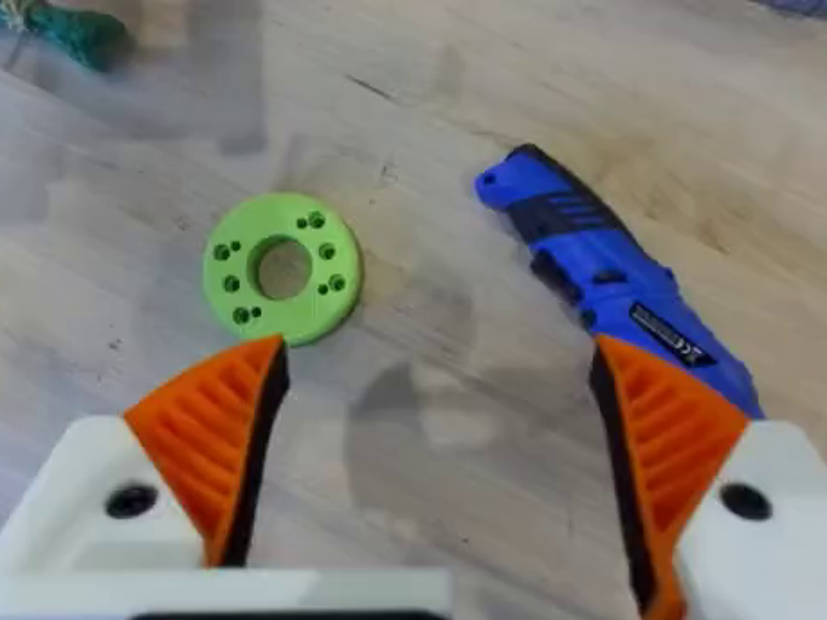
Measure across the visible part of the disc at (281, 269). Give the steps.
Real size ≈ 8.8 cm
Opposite edges: (204, 269), (359, 269)
Apparent size = 359 − 204 = 155 px
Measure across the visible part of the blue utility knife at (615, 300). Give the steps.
Real size ≈ 4.8 cm
Opposite edges: (586, 330), (655, 261)
Apparent size = √((655 − 586)² + (330 − 261)²) = 98 px
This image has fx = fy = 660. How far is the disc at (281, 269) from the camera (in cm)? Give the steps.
Distance from the camera = focal length × real size ÷ apparent size = 660 × 8.8 ÷ 155 = 37.5 cm
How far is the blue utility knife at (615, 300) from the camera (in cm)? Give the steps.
Distance from the camera = focal length × real size ÷ apparent size = 660 × 4.8 ÷ 98 = 32.3 cm
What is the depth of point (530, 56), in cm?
39.6
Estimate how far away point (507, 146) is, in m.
0.391
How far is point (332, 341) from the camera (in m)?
0.383
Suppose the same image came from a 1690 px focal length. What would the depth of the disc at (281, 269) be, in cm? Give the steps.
Distance from the camera = focal length × real size ÷ apparent size = 1690 × 8.8 ÷ 155 = 95.9 cm
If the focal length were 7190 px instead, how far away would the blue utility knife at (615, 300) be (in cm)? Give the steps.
Distance from the camera = focal length × real size ÷ apparent size = 7190 × 4.8 ÷ 98 = 352.2 cm
